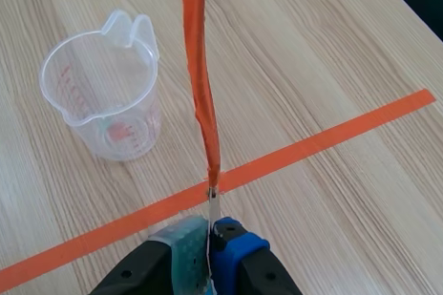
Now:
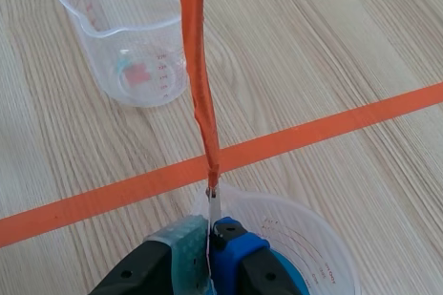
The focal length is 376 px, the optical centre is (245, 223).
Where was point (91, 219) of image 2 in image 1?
[88, 255]
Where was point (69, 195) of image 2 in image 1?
[70, 237]
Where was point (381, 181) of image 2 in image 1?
[322, 203]
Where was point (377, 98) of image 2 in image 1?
[320, 129]
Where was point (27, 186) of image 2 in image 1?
[38, 234]
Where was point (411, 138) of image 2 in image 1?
[349, 162]
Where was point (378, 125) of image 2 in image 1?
[321, 153]
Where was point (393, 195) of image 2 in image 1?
[332, 214]
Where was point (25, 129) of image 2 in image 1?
[33, 187]
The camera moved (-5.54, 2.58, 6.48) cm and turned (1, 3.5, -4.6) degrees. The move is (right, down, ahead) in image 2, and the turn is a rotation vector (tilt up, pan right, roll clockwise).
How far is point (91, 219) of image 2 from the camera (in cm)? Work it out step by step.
In image 1: (88, 255)
Lens distortion: small
With the camera's turn undone = (88, 255) rotated by (-1, -3.5, 4.6) degrees = (58, 249)
Shift in x = 58 - 91 = -33 px
Pixels from centre = 58 - 245 = -187 px
Depth = (focal length × move right - pixels from centre × move ahead) / shift = (376 × (-5.54) - (-187) × 6.48) / (-33) = (-2083.04 - (-1211.76)) / (-33) = -871.28 / (-33) = 26.4 cm
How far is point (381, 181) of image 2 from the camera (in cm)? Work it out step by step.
In image 1: (322, 203)
Lens distortion: small
With the camera's turn undone = (322, 203) rotated by (-1, -3.5, 4.6) degrees = (299, 215)
Shift in x = 299 - 381 = -82 px
Pixels from centre = 299 - 245 = 54 px
Depth = (focal length × move right - pixels from centre × move ahead) / shift = (376 × (-5.54) - 54 × 6.48) / (-82) = (-2083.04 - 349.92) / (-82) = -2432.96 / (-82) = 29.7 cm
